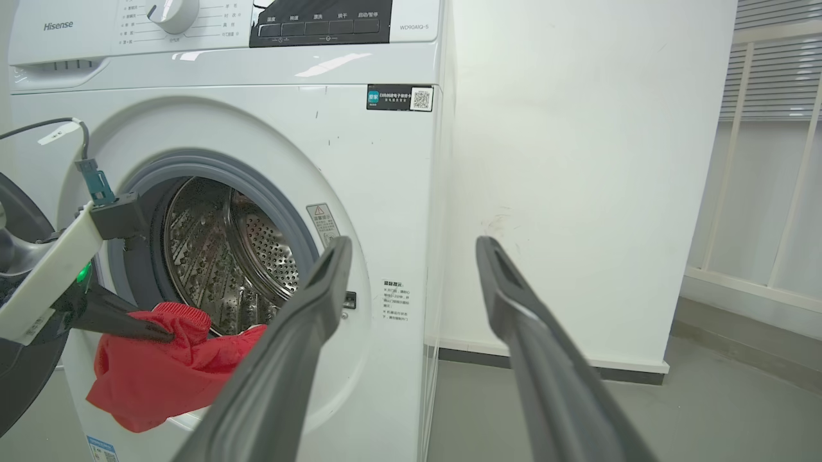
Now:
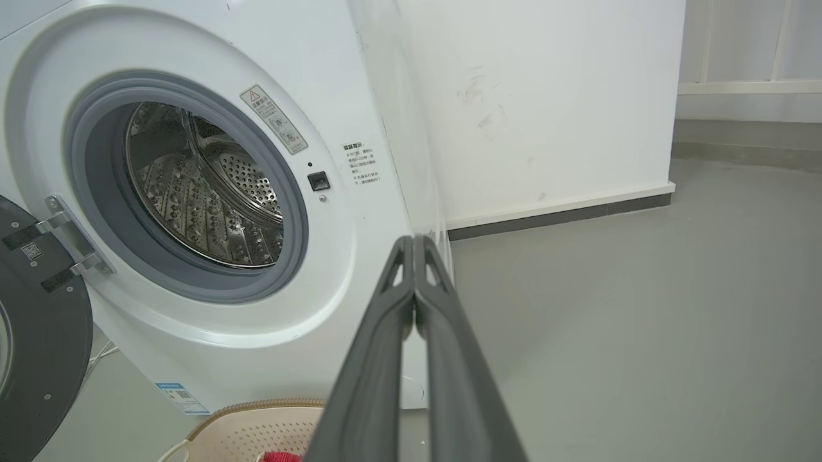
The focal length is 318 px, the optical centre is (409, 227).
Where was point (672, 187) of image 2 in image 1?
[665, 368]
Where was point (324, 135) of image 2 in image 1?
[370, 266]
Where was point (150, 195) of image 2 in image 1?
[171, 237]
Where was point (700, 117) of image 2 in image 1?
[699, 299]
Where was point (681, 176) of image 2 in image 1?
[675, 357]
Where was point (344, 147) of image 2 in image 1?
[384, 282]
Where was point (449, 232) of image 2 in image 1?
[440, 350]
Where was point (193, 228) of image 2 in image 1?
[195, 279]
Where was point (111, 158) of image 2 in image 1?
[156, 206]
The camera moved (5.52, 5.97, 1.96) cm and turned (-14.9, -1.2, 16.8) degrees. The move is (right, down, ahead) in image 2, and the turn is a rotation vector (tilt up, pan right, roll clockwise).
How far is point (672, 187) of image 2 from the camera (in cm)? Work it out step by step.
Match in image 1: (665, 368)
Lens distortion: too large to triangulate
Depth ≈ 92.9 cm
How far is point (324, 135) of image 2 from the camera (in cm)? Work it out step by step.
Match in image 1: (370, 266)
Lens distortion: small
With the camera's turn undone = (370, 266) rotated by (14.9, 1.2, -16.8) degrees = (378, 193)
Parallax in y = 193 − 135 = 58 px
Pixels from centre = 193 − 227 = -34 px
Depth = (focal length × move down − pixels from centre × move ahead) / parallax = (318 × 5.97 − (-34) × 1.96) / 58 = (1898.46 − (-66.64)) / 58 = 1965.1 / 58 = 33.9 cm
